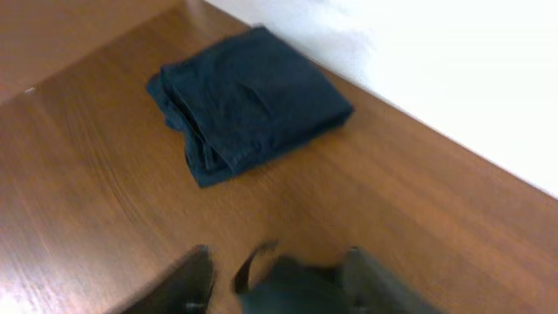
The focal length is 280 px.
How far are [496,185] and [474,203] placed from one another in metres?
0.044

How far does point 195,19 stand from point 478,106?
0.604m

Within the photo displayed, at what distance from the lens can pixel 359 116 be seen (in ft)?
1.526

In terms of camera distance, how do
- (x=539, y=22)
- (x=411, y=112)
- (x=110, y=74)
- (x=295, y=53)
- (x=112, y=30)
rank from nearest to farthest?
(x=539, y=22)
(x=411, y=112)
(x=295, y=53)
(x=110, y=74)
(x=112, y=30)

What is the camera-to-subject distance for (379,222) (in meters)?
0.368

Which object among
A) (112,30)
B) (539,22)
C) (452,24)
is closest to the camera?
(539,22)

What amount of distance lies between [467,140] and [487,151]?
0.028 m

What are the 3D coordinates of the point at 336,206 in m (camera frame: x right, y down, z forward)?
(0.081, 0.069, 0.386)

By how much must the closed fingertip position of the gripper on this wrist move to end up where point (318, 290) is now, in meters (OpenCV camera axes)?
(0.050, 0.122, 0.235)

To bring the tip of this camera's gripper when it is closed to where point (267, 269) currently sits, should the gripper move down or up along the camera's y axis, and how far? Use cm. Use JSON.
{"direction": "down", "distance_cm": 10.7}

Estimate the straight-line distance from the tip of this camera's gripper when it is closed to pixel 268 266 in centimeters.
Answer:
27.7

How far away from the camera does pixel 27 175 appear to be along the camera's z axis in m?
0.465

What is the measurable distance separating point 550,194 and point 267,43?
48.1cm

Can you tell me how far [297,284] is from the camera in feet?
1.100

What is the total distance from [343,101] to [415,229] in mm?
205

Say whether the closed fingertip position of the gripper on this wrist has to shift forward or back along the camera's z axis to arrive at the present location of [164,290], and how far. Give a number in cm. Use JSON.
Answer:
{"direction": "back", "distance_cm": 3.2}

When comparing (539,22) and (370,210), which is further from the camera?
(370,210)

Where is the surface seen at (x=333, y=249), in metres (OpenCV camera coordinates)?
(0.072, 0.117, 0.356)

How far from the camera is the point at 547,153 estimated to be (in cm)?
33.5

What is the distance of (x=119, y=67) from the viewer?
59.5cm

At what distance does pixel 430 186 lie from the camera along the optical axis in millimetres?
388

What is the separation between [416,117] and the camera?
1.474 ft

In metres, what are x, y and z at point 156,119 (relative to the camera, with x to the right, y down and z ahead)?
(-0.215, -0.066, 0.505)

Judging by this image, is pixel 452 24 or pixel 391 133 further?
pixel 391 133

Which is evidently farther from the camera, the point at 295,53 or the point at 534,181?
the point at 295,53

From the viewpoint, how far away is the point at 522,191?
0.371m

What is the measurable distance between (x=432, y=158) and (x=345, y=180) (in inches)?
5.17
